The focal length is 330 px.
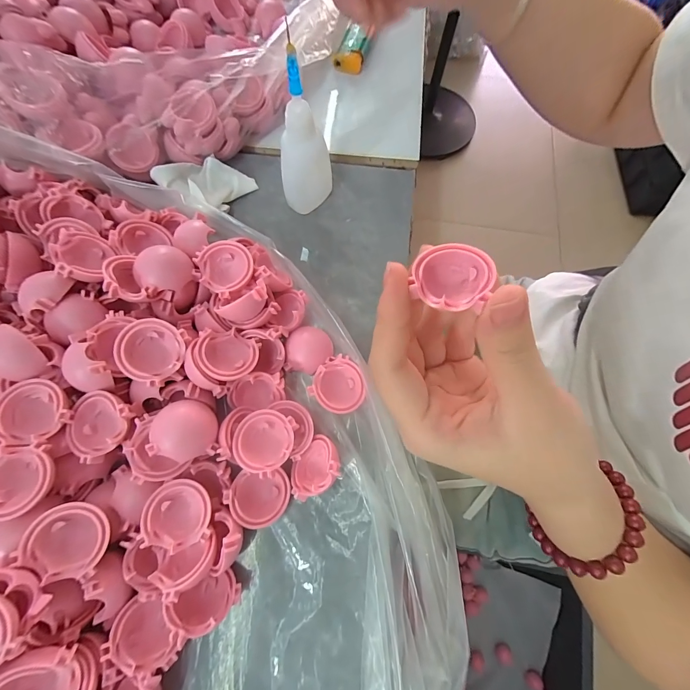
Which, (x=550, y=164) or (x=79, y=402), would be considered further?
(x=550, y=164)

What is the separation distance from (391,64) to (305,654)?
0.41 meters

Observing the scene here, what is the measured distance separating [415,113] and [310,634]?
13.55 inches

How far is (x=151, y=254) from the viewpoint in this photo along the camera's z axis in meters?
0.17

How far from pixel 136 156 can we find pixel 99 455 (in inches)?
7.38

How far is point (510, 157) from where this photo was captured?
1.16 meters

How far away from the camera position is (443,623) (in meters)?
0.15

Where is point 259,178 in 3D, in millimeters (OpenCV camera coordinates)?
(-63, -122, 239)

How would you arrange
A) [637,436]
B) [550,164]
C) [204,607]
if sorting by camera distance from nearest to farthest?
[204,607], [637,436], [550,164]

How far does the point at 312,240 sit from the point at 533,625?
0.89 m

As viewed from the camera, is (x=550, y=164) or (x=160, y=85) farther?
(x=550, y=164)

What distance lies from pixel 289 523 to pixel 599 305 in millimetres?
281

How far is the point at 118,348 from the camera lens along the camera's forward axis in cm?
15.1

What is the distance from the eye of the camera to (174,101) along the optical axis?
0.669ft

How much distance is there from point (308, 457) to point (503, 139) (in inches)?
55.96

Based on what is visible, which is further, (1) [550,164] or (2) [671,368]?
(1) [550,164]

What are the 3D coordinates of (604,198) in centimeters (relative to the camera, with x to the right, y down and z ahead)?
(90.3, -51.0, 113.2)

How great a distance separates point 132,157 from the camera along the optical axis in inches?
8.38

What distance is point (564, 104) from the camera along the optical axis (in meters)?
0.30

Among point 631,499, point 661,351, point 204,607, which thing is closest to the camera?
point 204,607

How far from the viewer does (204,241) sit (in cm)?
18.4

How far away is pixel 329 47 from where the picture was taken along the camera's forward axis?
10.24 inches

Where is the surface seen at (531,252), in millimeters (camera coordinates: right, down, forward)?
(734, -362, 1279)
